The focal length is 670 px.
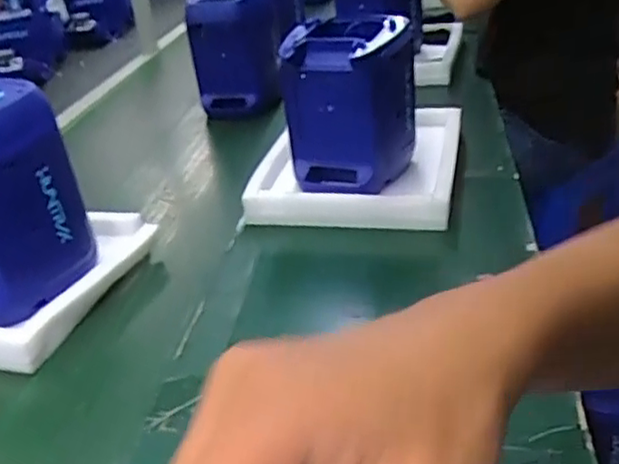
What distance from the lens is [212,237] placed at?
3.386ft

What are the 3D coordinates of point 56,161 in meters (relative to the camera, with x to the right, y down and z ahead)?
(-0.300, -0.083, 0.785)

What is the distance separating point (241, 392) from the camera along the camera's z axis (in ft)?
0.580

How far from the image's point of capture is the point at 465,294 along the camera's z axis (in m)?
0.278

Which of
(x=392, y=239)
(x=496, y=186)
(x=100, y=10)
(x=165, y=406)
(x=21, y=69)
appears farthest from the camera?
(x=100, y=10)

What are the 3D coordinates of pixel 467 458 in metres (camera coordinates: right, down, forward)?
(0.044, 0.064, 0.190)

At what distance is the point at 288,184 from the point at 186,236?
193 millimetres

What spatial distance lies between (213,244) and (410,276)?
0.312 m

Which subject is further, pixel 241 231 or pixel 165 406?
pixel 241 231

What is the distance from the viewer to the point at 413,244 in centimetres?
91.2

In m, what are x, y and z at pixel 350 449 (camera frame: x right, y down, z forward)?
(0.011, 0.060, 0.183)

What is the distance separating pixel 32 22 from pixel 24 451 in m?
1.835

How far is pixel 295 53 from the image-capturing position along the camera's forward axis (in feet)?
3.059

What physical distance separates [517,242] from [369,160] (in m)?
0.239

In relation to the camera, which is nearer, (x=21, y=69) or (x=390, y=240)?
(x=390, y=240)

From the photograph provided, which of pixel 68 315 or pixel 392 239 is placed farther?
pixel 392 239

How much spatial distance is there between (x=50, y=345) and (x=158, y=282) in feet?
0.687

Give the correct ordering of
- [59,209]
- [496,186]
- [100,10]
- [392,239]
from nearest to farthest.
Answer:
[59,209] < [392,239] < [496,186] < [100,10]

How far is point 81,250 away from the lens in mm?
835

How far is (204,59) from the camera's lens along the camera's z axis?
1452 millimetres

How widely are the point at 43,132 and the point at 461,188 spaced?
58.8 centimetres

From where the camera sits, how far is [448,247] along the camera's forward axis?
2.972ft

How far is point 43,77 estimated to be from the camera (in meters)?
2.010
